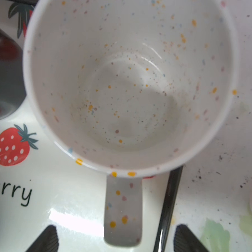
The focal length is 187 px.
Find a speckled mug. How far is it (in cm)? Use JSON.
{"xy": [129, 68], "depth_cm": 16.6}
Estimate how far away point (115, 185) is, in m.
0.086
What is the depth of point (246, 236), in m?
0.168
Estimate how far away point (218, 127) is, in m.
0.075
